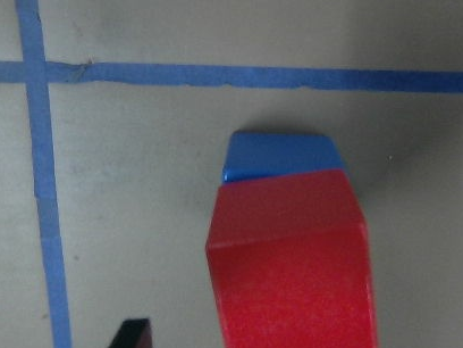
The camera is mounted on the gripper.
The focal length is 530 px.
To point right at the red block, I need to shift 7 millimeters left and 27 millimeters up.
By my estimate, the red block is 158 millimeters from the camera.
